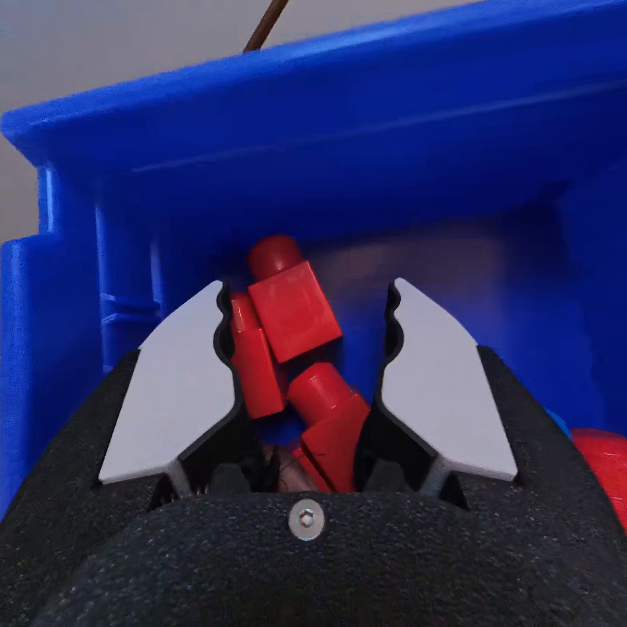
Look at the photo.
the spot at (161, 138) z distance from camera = 0.09m.
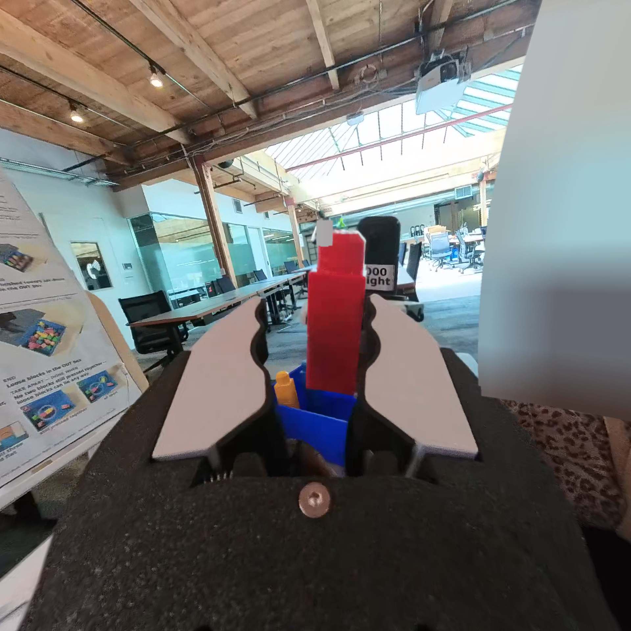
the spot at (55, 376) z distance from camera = 0.36m.
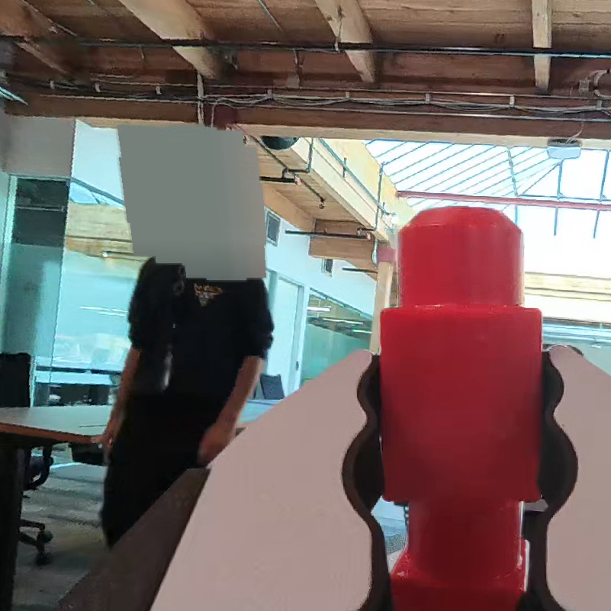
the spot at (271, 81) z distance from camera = 5.25m.
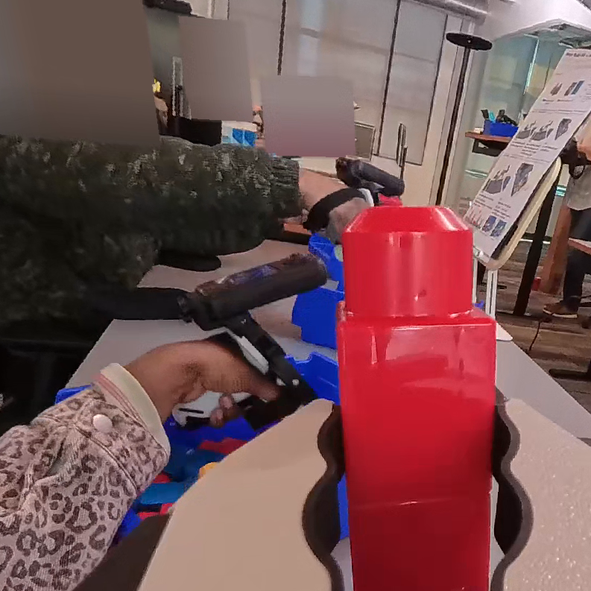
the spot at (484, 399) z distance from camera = 0.11m.
